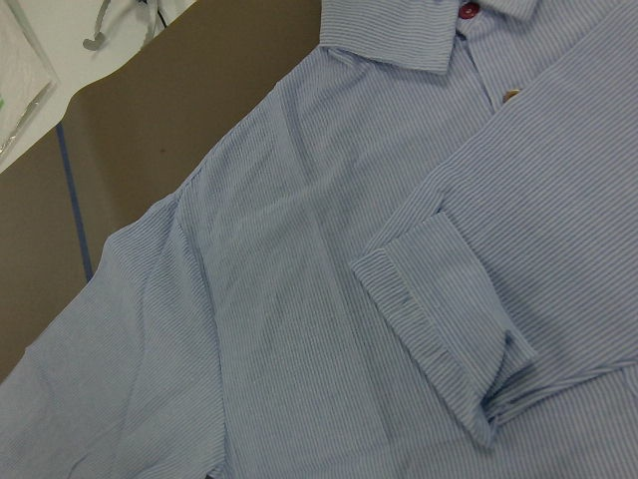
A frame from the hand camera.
Is pixel x=473, y=185 or is pixel x=568, y=413 the farther one from the camera?
=> Pixel x=473, y=185.
What depth does the camera see pixel x=418, y=250 at? A rough figure will do.
=> 289 millimetres.
Pixel x=548, y=73 vs pixel x=300, y=291: is the first one nearer the camera?
=> Yes.
What distance separates pixel x=473, y=185 from pixel x=300, y=291? A rough figure will do.
=> 136 millimetres.
Is pixel x=257, y=256 in excess of 500 millimetres from the lens?
=> No.
Range to pixel x=506, y=235? A rough figure will do.
=> 268 millimetres.
